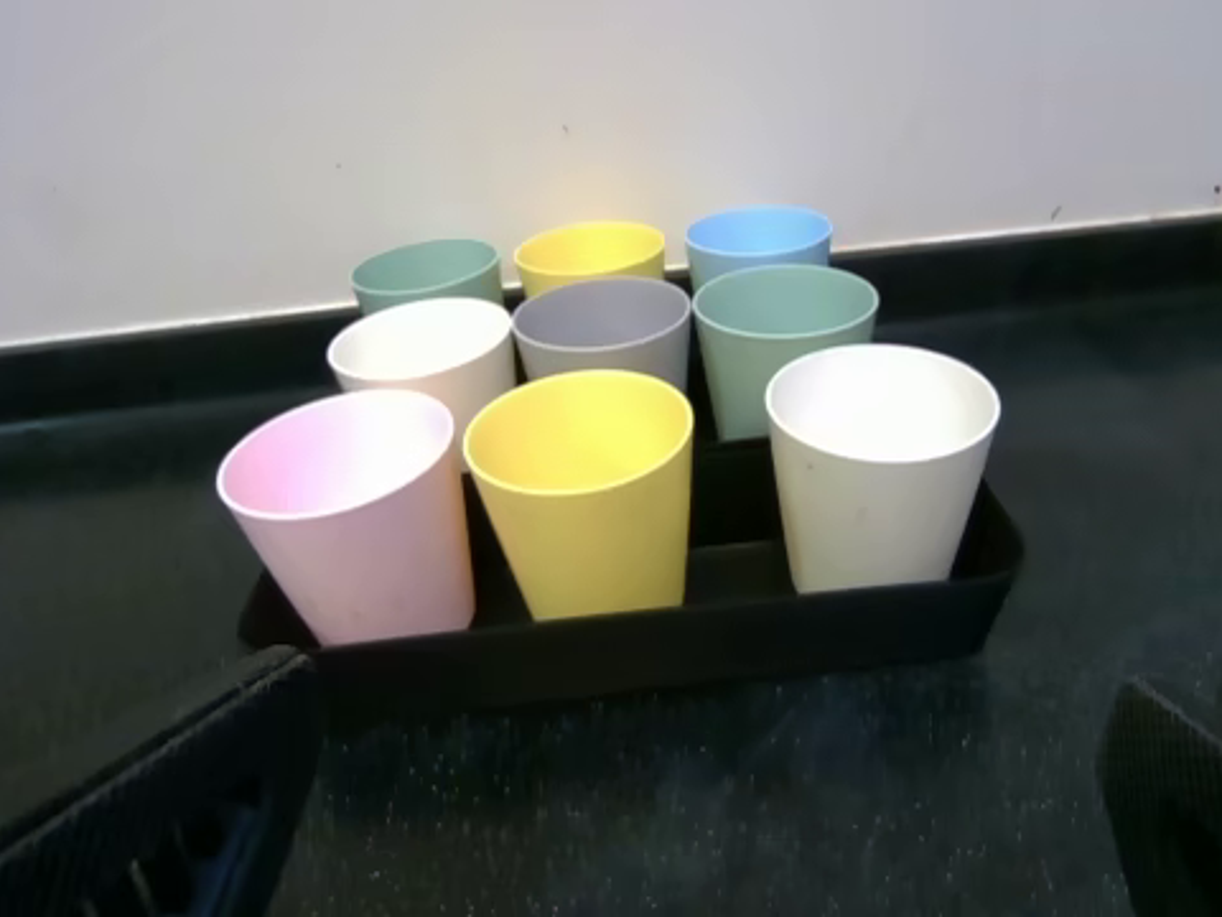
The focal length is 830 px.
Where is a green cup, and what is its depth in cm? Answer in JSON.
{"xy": [782, 309], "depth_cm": 41.6}
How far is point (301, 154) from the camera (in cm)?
50.3
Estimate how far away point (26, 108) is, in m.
0.479
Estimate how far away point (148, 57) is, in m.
0.471
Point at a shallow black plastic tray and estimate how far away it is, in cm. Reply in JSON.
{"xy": [749, 632], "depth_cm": 28.2}
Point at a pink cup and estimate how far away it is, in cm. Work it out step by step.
Location: (337, 482)
Opposite edges: (328, 397), (357, 640)
Apparent size = sqrt((357 - 328)^2 + (640 - 397)^2) = 245 px
Real size: about 9.3 cm
Depth = focal length * real size / apparent size = 830 * 9.3 / 245 = 31.5 cm
